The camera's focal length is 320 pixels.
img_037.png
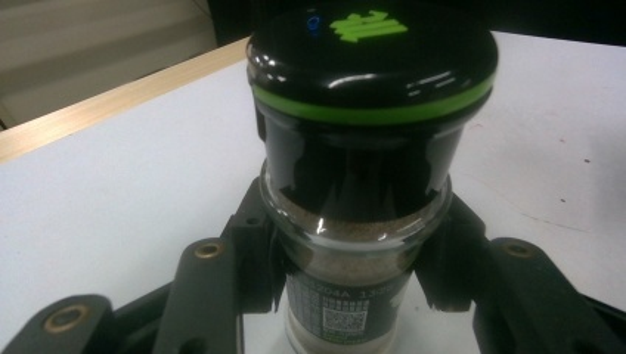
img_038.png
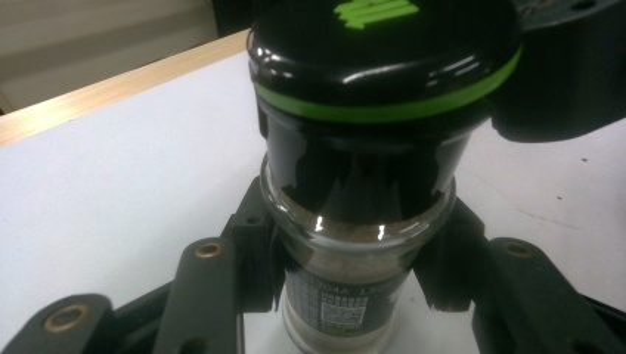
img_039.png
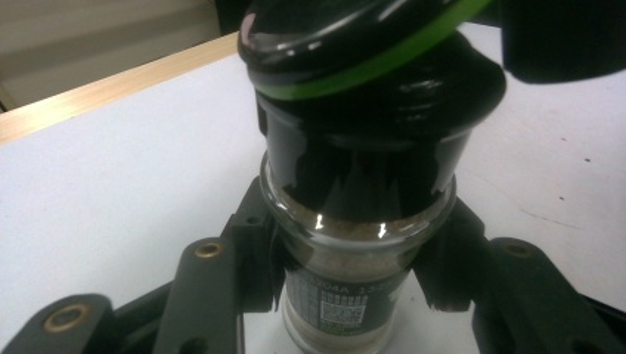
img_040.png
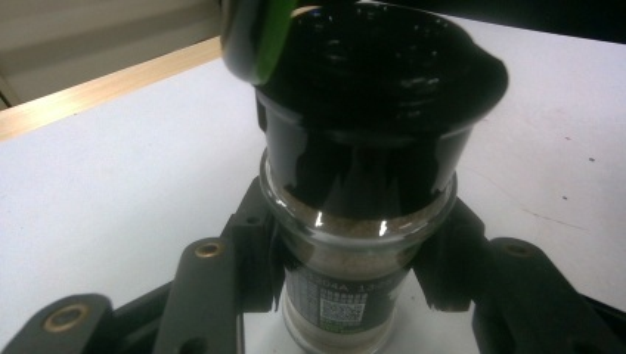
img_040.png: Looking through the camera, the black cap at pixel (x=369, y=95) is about 0.041 m away.
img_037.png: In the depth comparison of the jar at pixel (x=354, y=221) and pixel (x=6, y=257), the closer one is the jar at pixel (x=354, y=221).
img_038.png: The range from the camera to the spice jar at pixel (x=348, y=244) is 0.055 m.
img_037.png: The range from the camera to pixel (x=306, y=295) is 0.074 m.
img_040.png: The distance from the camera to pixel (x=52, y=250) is 0.146 m.
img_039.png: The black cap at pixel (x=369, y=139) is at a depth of 0.043 m.
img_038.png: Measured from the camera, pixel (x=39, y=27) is 1.035 m away.
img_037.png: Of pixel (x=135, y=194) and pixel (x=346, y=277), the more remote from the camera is pixel (x=135, y=194).
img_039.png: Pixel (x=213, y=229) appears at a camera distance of 0.156 m.
